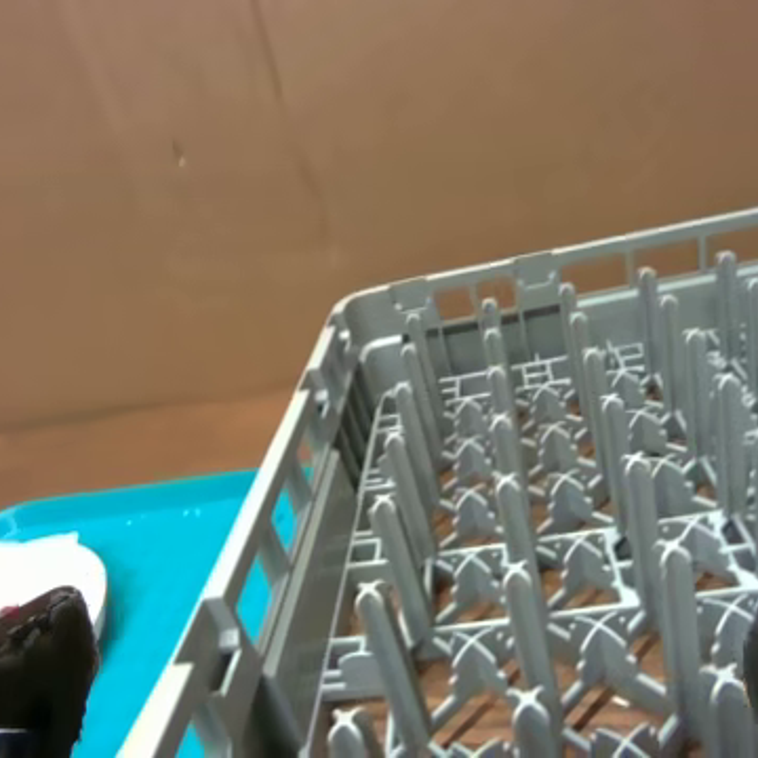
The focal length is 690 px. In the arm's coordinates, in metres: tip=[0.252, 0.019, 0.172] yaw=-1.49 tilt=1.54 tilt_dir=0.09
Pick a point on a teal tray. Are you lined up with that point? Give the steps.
Teal tray: pixel (154, 527)
Spot straight below the gripper: below the picture
Error right in the picture: about -0.236 m
Error up in the picture: about 0.311 m
Picture right, in the arm's axes = (cos(yaw), sin(yaw)) = (cos(-1.49), sin(-1.49)) = (0.081, -0.997)
Picture up, in the arm's axes = (-sin(yaw), cos(yaw)) = (0.997, 0.081)
Move = error right * picture right + error up * picture up = -0.236 * (0.081, -0.997) + 0.311 * (0.997, 0.081) = (0.291, 0.260) m
Goal = tip + move = (0.252, 0.019) + (0.291, 0.260) = (0.543, 0.279) m
Distance to move = sqrt(0.291^2 + 0.260^2) = 0.390 m
Lined up (within 0.02 m)? 0.390 >= 0.02, so no
